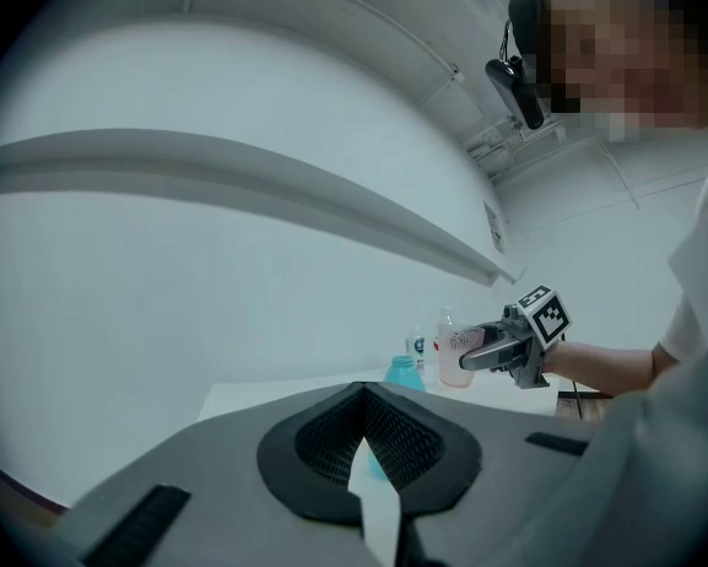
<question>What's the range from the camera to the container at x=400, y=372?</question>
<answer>About 193 millimetres</answer>
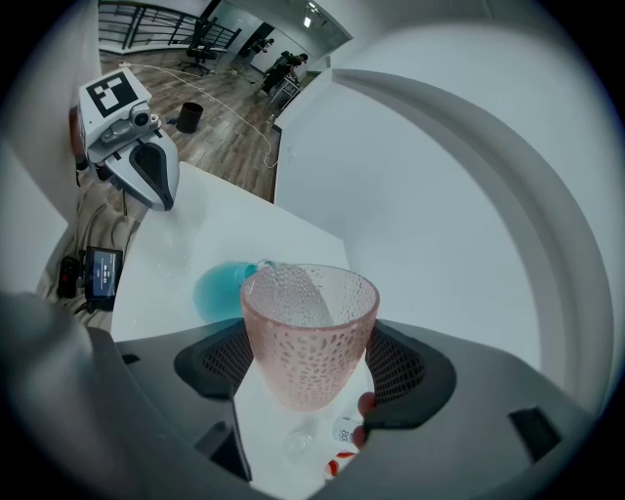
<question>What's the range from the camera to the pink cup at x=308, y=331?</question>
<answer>About 53 millimetres</answer>
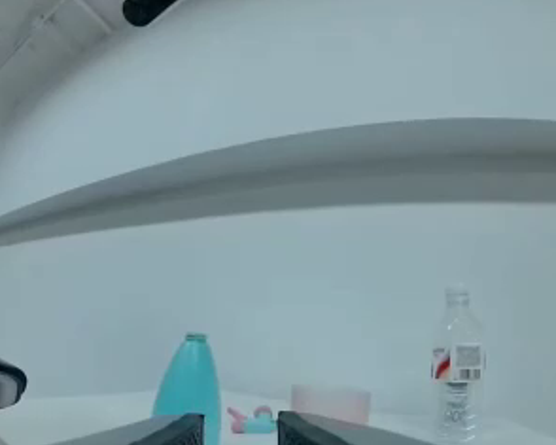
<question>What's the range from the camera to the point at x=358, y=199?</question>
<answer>About 862 millimetres</answer>
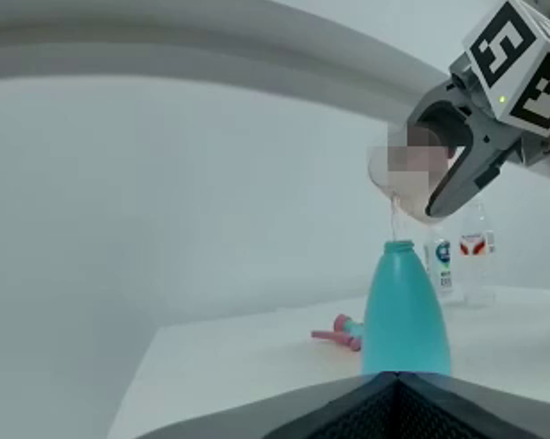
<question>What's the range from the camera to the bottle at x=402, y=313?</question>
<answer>About 184 millimetres</answer>
